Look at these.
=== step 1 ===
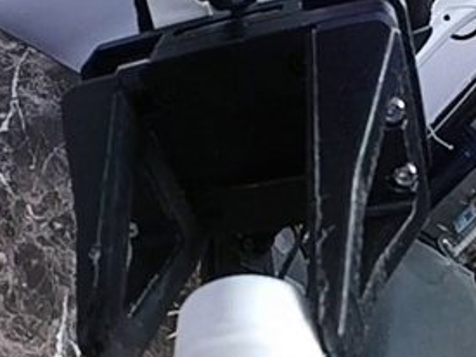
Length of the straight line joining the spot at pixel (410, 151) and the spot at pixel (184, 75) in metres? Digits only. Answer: 0.067
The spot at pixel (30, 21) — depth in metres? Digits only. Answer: 0.695
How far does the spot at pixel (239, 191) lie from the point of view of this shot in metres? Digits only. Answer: 0.185
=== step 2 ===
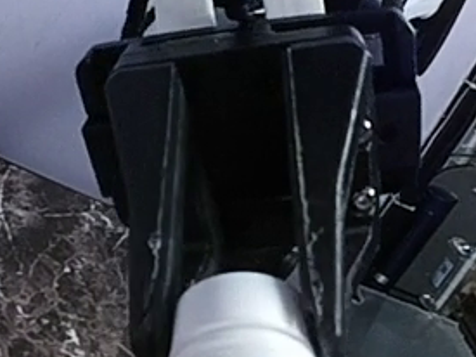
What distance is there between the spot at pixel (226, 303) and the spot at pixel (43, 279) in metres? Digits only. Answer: 0.509
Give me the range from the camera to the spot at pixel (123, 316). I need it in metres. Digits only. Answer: 0.589
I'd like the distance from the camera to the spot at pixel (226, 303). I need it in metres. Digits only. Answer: 0.105
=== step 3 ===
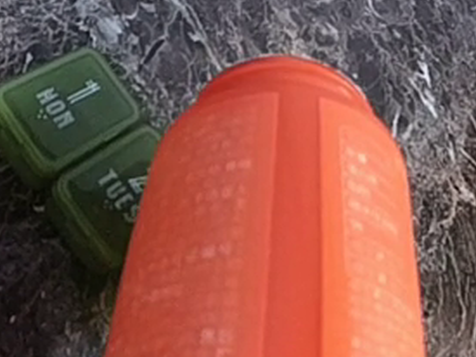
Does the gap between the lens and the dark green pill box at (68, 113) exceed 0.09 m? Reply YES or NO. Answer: YES
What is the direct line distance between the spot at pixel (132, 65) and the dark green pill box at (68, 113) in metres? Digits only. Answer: 0.060
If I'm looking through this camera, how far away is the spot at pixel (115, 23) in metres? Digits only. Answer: 0.214
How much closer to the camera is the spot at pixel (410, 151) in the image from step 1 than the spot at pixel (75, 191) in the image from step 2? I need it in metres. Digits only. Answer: 0.580
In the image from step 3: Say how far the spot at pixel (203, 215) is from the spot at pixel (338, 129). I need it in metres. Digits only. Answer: 0.027
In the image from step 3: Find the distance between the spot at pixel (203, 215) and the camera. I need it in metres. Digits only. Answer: 0.086
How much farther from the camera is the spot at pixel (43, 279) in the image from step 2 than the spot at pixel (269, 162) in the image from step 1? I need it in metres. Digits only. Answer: 0.390
